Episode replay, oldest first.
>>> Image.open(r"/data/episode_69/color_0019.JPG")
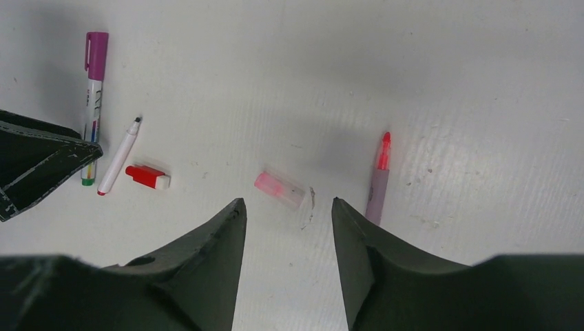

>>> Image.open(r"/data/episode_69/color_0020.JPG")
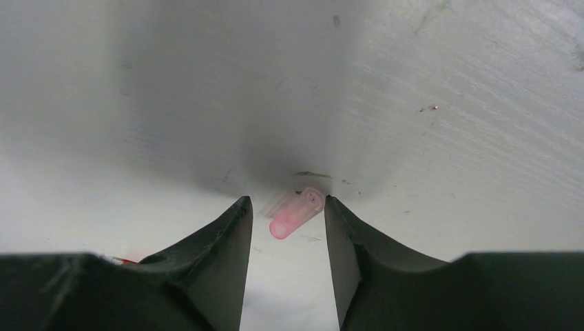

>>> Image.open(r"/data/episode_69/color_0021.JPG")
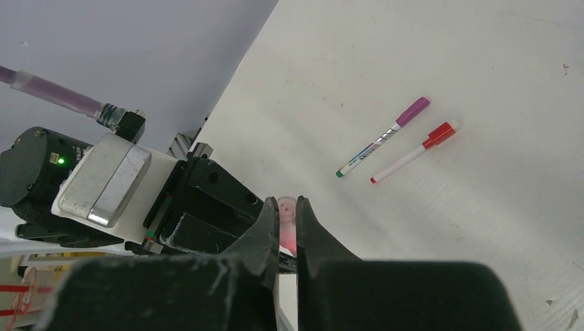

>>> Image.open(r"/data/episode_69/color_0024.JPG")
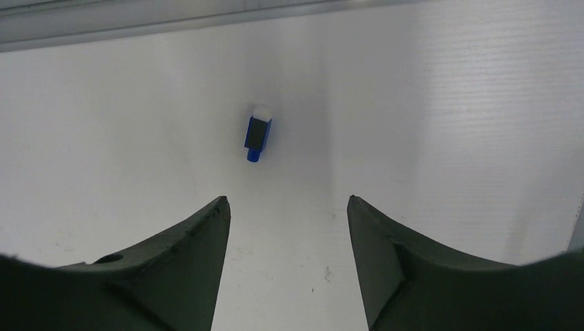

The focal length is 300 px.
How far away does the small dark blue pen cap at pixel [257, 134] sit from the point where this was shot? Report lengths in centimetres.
Roughly 20.4 cm
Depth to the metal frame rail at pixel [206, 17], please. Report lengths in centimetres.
Roughly 19.6 cm
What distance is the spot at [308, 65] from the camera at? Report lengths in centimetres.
Roughly 19.1 cm
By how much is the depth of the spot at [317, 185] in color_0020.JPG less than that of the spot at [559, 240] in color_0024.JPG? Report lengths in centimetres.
6.0 cm
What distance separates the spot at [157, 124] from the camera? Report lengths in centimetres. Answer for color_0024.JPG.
Roughly 23.1 cm
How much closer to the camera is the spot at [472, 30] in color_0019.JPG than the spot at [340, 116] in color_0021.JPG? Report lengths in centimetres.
23.4 cm
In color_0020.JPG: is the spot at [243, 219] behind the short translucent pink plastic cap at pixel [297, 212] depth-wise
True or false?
False
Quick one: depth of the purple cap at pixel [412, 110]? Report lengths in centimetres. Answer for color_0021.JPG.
Roughly 34.3 cm
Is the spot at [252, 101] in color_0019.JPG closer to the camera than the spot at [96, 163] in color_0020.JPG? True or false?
False
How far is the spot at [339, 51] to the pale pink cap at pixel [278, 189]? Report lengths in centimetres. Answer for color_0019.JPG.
Roughly 11.0 cm
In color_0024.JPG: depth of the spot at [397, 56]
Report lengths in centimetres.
Roughly 17.9 cm
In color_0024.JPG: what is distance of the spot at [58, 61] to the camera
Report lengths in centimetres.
Roughly 22.7 cm
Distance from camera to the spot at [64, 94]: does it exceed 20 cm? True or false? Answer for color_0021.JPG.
False
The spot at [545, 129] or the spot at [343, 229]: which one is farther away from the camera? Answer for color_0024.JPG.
The spot at [343, 229]
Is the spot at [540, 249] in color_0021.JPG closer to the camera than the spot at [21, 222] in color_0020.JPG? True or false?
False
